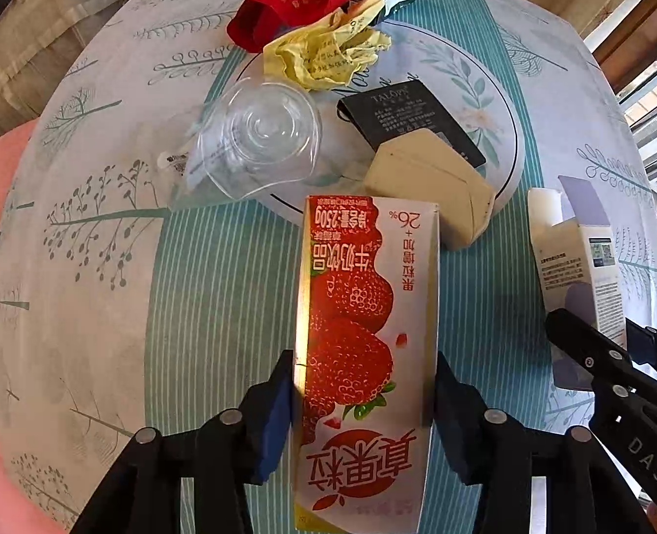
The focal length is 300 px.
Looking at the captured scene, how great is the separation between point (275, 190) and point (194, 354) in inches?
3.81

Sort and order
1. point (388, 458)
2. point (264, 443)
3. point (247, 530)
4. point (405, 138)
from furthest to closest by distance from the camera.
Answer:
point (405, 138) > point (388, 458) > point (264, 443) > point (247, 530)

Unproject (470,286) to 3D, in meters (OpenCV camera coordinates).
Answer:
(0.076, 0.010, 0.149)

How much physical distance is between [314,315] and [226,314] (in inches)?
2.48

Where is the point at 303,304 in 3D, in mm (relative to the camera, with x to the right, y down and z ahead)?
(-9, 13, 107)

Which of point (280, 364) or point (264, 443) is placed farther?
point (280, 364)

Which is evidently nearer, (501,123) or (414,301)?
(414,301)

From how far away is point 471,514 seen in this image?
0.120 metres

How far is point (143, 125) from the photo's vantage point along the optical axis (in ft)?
0.569

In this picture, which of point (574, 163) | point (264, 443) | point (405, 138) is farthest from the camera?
point (574, 163)

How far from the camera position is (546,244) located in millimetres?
136

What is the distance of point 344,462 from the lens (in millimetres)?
92

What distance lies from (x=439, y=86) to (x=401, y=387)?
199 mm

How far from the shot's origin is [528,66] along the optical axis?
19.2 centimetres

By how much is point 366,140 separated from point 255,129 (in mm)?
78

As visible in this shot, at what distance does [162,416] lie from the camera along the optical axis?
13.5 centimetres

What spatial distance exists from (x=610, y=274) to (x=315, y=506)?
0.586 ft

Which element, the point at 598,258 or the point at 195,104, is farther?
the point at 195,104

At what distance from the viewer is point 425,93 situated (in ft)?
0.544

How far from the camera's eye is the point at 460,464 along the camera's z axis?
0.206ft

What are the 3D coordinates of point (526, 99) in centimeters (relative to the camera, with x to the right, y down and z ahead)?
(15.7, -14.3, 18.1)

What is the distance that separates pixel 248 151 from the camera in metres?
0.113

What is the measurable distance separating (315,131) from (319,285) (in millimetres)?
65
